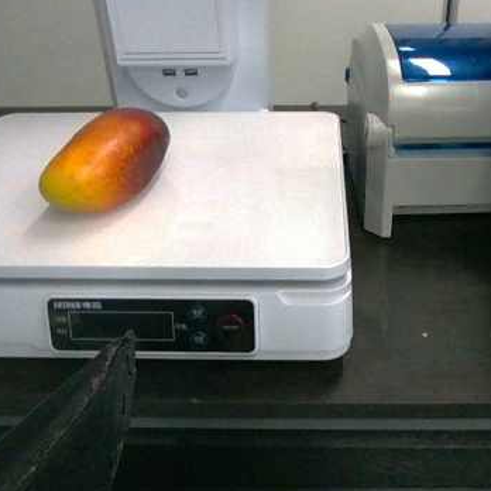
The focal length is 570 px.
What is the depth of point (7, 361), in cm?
39.3
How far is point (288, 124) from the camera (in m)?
0.556
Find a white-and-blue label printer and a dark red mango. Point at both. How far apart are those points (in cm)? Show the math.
White-and-blue label printer: at (453, 122), depth ≈ 48.1 cm
Dark red mango: at (107, 158), depth ≈ 38.2 cm
Offset across the image ≈ 26.1 cm
Depth offset = 48.1 - 38.2 = 9.9 cm
Straight-line distance = √(offset across the image² + depth offset²) = √(26.1² + 9.9²) = 27.9 cm
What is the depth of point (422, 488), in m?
0.411
